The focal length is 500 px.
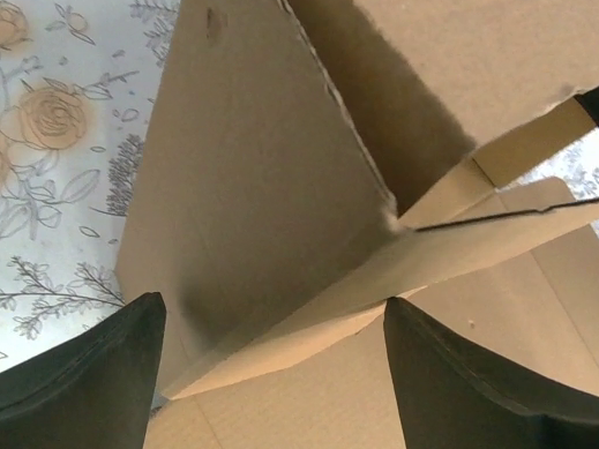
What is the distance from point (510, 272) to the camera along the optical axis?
1.056 ft

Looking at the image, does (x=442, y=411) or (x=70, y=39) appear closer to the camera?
(x=442, y=411)

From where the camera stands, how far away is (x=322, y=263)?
3.54 inches

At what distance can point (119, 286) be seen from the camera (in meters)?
0.225

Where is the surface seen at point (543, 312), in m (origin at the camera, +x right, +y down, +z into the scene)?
(0.159, 0.058, 0.326)

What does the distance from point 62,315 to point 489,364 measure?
0.181m

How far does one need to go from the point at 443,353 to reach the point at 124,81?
0.630 feet

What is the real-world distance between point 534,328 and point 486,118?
11.44 inches

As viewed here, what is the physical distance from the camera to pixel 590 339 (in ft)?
1.113

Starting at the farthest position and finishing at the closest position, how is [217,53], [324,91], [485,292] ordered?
[485,292], [217,53], [324,91]

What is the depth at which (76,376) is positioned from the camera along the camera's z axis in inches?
3.34

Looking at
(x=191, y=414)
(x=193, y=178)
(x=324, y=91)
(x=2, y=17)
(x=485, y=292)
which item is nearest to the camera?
(x=324, y=91)

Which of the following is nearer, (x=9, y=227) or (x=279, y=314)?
(x=279, y=314)

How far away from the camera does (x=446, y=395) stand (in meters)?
0.096

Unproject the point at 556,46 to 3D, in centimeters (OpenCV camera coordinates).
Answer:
(4.1, -2.9, 8.2)

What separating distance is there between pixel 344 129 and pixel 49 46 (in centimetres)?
18.6

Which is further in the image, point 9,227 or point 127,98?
point 127,98

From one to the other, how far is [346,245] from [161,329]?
0.274 feet

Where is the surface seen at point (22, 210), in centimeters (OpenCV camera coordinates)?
(-11.5, -0.6, 20.2)

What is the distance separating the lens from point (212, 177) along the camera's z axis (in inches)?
4.51

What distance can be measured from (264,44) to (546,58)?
4.5cm

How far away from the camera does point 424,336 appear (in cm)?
11.1

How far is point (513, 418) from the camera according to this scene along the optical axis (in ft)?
0.226
